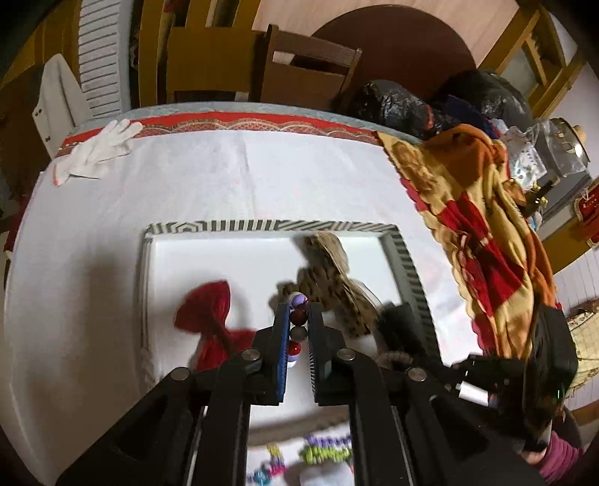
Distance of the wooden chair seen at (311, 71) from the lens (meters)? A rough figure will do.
Approximately 0.66 m.
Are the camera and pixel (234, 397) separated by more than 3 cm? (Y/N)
Y
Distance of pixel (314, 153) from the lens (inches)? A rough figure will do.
Depth: 16 in.
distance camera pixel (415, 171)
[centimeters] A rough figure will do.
Somewhere near 47 cm.
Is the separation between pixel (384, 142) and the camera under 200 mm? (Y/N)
N
